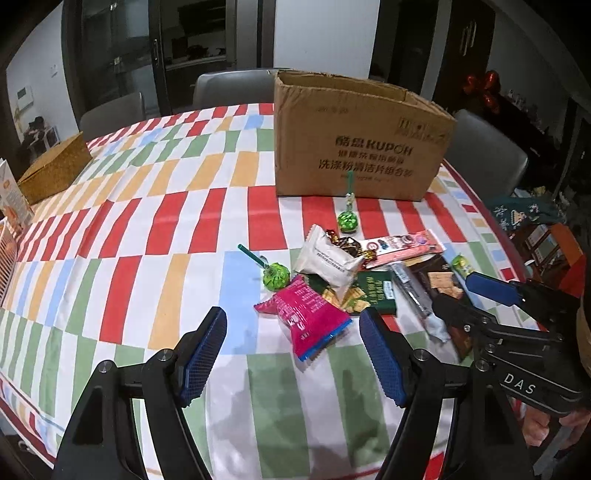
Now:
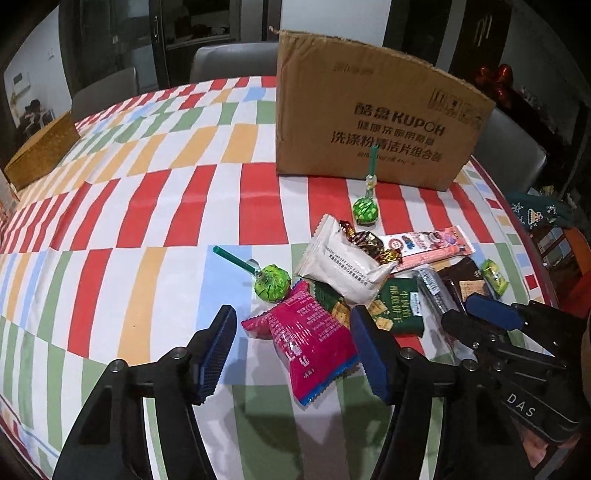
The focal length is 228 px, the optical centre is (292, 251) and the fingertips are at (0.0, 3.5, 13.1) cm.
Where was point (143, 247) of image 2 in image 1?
[170, 254]
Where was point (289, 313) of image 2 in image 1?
[289, 294]
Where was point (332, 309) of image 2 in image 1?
[322, 293]
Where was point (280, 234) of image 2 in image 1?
[281, 241]
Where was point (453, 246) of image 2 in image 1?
[424, 246]
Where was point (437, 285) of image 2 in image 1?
[406, 276]
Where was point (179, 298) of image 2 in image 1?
[203, 291]
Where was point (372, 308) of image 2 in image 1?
[352, 292]
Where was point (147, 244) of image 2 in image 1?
[173, 252]
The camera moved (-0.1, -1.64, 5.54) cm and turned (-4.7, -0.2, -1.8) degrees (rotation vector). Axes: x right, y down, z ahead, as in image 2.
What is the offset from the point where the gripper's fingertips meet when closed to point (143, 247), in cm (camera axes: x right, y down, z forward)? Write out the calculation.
Match in image 1: (170, 254)
Lens distortion: too large to triangulate
Depth ≈ 17.7 cm
Right of the camera ≈ -13.7 cm
Down from the camera ≈ -0.4 cm
Offset = (right, down, depth) - fingertips = (-13.7, -0.4, 17.7) - (0.0, 3.5, 13.1) = (-13.7, -3.9, 4.6) cm
Between the fingers? no
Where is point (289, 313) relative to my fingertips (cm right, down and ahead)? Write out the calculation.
Match in image 1: (289, 294)
Lens distortion: small
Corrected for the turn = (289, 294) rotated by (4.7, 0.2, 1.8) degrees = (289, 275)
Parallax in y = 275 - 313 = -38 px
Pixels from centre = 275 - 251 = 24 px
Depth = (focal length × move down - pixels from centre × move ahead) / parallax = (228 × (-1.64) - 24 × 5.54) / (-38) = (-373.92 - 132.96) / (-38) = -506.88 / (-38) = 13.3 cm
Right of the camera = (x - centre x) × depth / focal length = (289 - 292) × 13.3 / 228 = -0.2 cm
Down from the camera = (y - centre y) × depth / focal length = (313 - 251) × 13.3 / 228 = 3.6 cm
Offset = (right, down, depth) - fingertips = (-0.2, 3.6, 13.3) - (0.0, 3.5, 13.1) = (-0.2, 0.1, 0.2) cm
Between the fingers? yes
